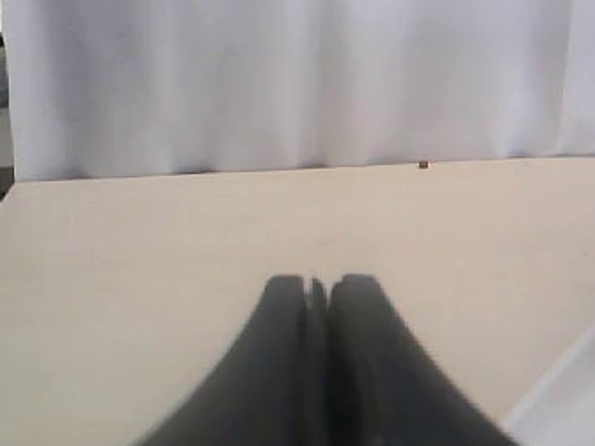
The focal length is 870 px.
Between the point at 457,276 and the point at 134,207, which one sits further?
the point at 134,207

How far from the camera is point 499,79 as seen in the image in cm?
66.1

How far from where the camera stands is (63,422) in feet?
1.472

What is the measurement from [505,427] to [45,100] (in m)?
0.422

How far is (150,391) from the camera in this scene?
465 mm

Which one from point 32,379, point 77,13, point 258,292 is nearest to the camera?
point 32,379

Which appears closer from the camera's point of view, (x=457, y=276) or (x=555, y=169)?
(x=457, y=276)

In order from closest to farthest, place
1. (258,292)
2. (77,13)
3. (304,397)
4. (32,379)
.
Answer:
(304,397), (32,379), (258,292), (77,13)

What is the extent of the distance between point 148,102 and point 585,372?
1.236 feet

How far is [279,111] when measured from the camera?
0.672 meters

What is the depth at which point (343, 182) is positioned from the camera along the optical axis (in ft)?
2.192

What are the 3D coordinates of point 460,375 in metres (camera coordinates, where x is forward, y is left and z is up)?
(0.460, -0.085, -0.079)

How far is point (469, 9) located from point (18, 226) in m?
0.362

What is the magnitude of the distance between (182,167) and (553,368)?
0.349 m

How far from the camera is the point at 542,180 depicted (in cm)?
65.6

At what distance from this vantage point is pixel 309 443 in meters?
0.079

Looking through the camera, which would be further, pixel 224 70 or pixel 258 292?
pixel 224 70

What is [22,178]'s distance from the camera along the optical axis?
2.285 feet

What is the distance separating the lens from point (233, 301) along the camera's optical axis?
0.532 metres

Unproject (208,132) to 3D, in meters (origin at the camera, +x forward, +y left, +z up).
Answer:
(0.681, 0.069, 0.071)

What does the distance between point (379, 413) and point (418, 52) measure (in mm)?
592

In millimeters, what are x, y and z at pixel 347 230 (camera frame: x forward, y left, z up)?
(602, -34, -5)

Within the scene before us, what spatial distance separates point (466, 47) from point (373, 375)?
59.1 centimetres
